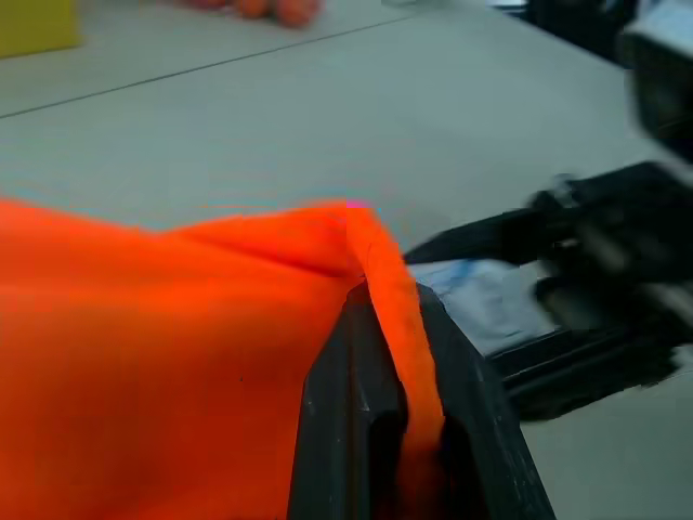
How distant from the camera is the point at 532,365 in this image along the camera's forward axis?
10.4 centimetres

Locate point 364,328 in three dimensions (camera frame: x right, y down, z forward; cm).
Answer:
(0.3, 1.1, 7.0)

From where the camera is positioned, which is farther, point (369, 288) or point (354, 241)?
point (354, 241)

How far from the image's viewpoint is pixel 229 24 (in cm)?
40.0

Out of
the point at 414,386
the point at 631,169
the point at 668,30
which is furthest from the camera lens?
the point at 631,169

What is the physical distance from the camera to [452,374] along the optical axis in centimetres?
6.3

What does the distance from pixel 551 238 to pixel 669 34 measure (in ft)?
0.204

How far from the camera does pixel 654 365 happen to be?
0.376ft

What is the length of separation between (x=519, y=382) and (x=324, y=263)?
5.5cm

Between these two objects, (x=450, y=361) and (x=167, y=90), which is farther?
(x=167, y=90)

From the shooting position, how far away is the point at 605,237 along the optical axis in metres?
0.123

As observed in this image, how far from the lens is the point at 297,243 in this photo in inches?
4.46

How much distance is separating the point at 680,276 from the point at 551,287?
0.034 metres

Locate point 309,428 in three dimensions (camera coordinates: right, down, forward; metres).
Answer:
(-0.005, 0.022, 0.058)

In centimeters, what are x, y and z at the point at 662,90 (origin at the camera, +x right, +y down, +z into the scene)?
(7.9, -4.3, 10.5)

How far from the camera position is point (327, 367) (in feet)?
0.215

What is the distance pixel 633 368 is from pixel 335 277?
0.272 feet

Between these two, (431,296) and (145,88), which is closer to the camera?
(431,296)

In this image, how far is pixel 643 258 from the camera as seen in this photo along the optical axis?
115 mm

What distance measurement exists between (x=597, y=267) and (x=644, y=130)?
0.040m

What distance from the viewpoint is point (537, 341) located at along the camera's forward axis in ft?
0.363

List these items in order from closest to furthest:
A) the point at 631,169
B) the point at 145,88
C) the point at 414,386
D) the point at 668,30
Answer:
the point at 414,386 < the point at 668,30 < the point at 631,169 < the point at 145,88
